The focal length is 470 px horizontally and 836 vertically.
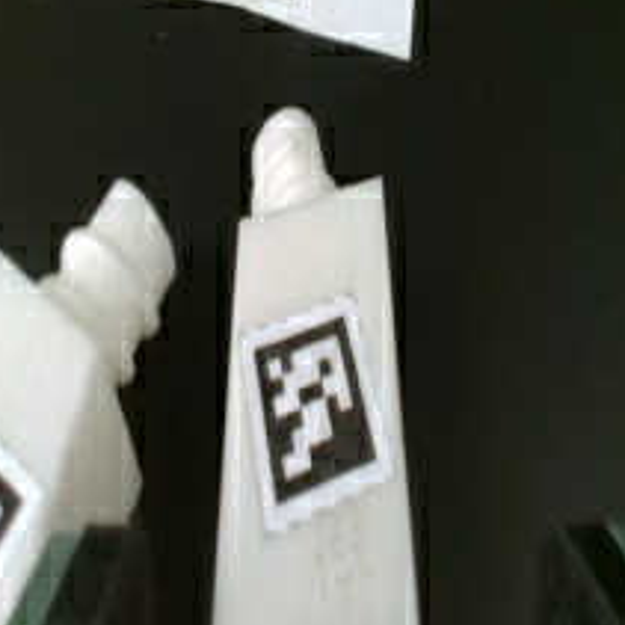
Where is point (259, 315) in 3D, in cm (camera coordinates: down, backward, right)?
(0.0, -9.6, -1.1)

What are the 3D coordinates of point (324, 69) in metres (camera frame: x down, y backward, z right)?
(-0.052, -0.179, 0.005)

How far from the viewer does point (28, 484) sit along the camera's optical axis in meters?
0.082

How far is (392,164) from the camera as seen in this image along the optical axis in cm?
16.4

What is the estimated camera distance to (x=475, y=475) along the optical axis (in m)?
0.126

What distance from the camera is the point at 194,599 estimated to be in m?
0.113

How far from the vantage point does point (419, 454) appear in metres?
0.128

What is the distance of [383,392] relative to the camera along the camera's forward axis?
0.091m

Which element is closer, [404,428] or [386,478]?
[386,478]

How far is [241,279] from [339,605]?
4.3cm

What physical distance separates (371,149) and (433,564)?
8.4 cm

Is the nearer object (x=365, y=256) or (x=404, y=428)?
(x=365, y=256)

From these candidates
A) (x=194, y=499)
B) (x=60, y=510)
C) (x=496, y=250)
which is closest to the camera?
(x=60, y=510)

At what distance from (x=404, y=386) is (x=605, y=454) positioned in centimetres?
5.6

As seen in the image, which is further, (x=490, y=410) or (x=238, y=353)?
(x=490, y=410)

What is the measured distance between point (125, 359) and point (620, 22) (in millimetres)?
206

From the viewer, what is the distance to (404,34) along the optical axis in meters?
0.187

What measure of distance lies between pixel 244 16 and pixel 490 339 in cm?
11.8

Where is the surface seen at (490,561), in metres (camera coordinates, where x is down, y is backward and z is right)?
(0.035, -0.118, 0.045)

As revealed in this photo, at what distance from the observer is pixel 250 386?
0.090 metres

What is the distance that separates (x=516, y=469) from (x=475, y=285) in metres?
0.036

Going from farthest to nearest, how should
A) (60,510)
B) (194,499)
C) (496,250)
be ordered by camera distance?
(496,250) > (194,499) > (60,510)

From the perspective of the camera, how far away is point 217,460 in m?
0.125
